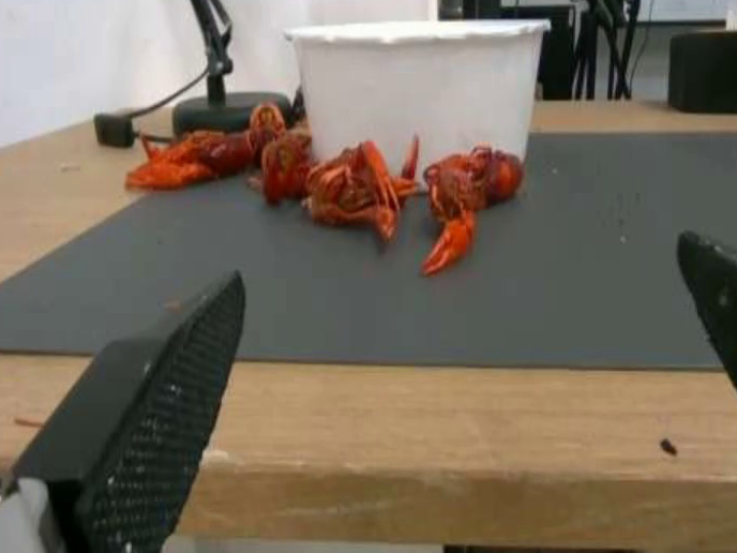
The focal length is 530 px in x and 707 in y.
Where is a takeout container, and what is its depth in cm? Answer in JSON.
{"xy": [452, 83], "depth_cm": 35.9}
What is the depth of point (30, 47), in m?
0.810
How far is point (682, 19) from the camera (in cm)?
247.0
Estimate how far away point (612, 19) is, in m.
1.914
